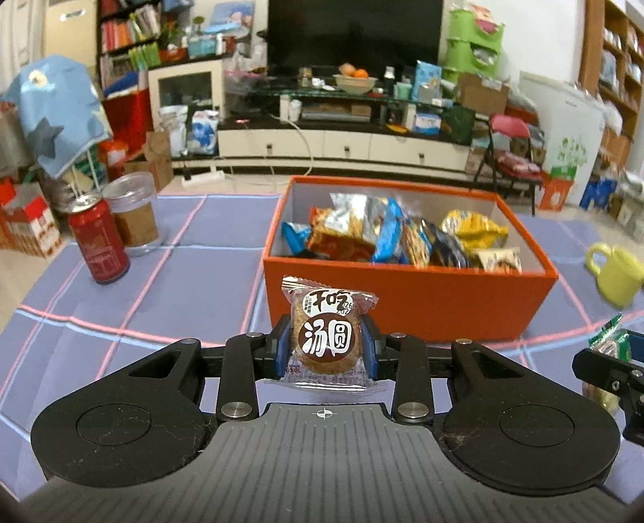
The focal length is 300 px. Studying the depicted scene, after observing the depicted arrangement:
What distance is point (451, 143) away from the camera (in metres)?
1.456

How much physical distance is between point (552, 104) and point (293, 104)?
5.216ft

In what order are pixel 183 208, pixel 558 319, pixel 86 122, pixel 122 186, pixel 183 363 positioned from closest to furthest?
pixel 183 363 < pixel 558 319 < pixel 122 186 < pixel 183 208 < pixel 86 122

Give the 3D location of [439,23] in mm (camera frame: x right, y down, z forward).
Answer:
(645, -1333, 1280)

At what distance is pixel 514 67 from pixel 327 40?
1398 millimetres

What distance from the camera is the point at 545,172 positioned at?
1.438m

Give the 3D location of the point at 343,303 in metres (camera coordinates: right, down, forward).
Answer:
(0.007, 0.024, 0.140)

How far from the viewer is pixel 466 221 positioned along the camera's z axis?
0.321 m

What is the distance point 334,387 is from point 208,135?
165.4cm

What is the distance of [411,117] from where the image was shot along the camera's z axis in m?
1.447

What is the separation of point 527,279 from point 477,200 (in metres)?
0.169

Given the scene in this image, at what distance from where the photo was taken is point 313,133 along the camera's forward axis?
1454mm

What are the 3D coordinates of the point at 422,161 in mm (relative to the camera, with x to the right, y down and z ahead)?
(512, -496, 1532)

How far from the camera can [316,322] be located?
0.434 feet

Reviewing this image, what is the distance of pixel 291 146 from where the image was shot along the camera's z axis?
149.5 cm

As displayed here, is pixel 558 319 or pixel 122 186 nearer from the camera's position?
pixel 558 319

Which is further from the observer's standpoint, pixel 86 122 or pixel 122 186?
pixel 86 122

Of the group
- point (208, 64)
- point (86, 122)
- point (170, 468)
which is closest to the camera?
point (170, 468)

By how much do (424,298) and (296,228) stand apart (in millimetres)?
154

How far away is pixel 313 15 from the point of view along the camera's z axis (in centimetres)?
131.8

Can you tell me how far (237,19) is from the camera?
151.6 centimetres

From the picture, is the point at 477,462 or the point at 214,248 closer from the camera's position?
the point at 477,462

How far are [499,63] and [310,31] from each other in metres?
1.362
